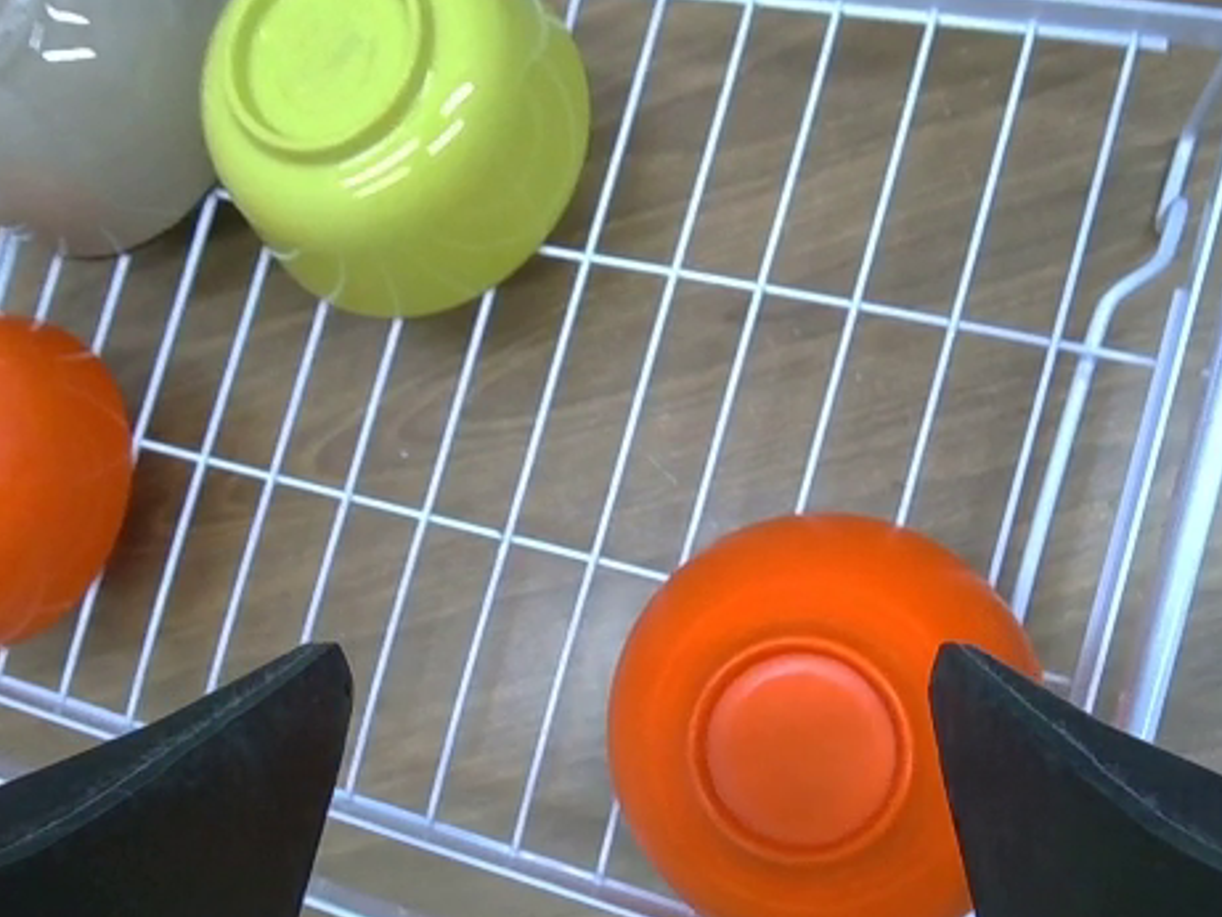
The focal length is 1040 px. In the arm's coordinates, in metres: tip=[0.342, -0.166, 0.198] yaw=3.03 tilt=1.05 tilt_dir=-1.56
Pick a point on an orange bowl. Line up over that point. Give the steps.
Orange bowl: at (770, 714)
Going straight down, the gripper lands at: (723, 682)
Offset right in the image ≈ 0.010 m
Offset up in the image ≈ -0.007 m
Image right, in the arm's axes = (cos(yaw), sin(yaw)) = (cos(3.03), sin(3.03)) = (-0.994, 0.111)
Image up, in the arm's axes = (-sin(yaw), cos(yaw)) = (-0.111, -0.994)
Move = offset right × image right + offset up × image up = 0.010 × (-0.994, 0.111) + (-0.007) × (-0.111, -0.994) = (-0.009, 0.008) m
New position = tip + move = (0.342, -0.166) + (-0.009, 0.008) = (0.333, -0.158) m
Distance to move = √((-0.009)² + 0.008²) = 0.012 m
Lined up before moving (within 0.02 m)? 0.012 < 0.02, so yes
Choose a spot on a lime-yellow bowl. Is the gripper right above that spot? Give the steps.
Lime-yellow bowl: at (393, 91)
Going straight down, the gripper lands at: (723, 682)
Offset right in the image ≈ -0.082 m
Offset up in the image ≈ 0.149 m
Image right, in the arm's axes = (cos(yaw), sin(yaw)) = (cos(3.03), sin(3.03)) = (-0.994, 0.111)
Image up, in the arm's axes = (-sin(yaw), cos(yaw)) = (-0.111, -0.994)
Move = offset right × image right + offset up × image up = -0.082 × (-0.994, 0.111) + 0.149 × (-0.111, -0.994) = (0.065, -0.157) m
New position = tip + move = (0.342, -0.166) + (0.065, -0.157) = (0.407, -0.323) m
Distance to move = √(0.065² + (-0.157)²) = 0.170 m
Lined up (within 0.02 m)? 0.170 ≥ 0.02, so no
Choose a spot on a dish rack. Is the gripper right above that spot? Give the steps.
Dish rack: at (404, 441)
Going straight down, the gripper lands at: (723, 682)
Offset right in the image ≈ -0.126 m
Offset up in the image ≈ 0.085 m
Image right, in the arm's axes = (cos(yaw), sin(yaw)) = (cos(3.03), sin(3.03)) = (-0.994, 0.111)
Image up, in the arm's axes = (-sin(yaw), cos(yaw)) = (-0.111, -0.994)
Move = offset right × image right + offset up × image up = -0.126 × (-0.994, 0.111) + 0.085 × (-0.111, -0.994) = (0.116, -0.098) m
New position = tip + move = (0.342, -0.166) + (0.116, -0.098) = (0.458, -0.264) m
Distance to move = √(0.116² + (-0.098)²) = 0.152 m
Lined up (within 0.02 m)? 0.152 ≥ 0.02, so no
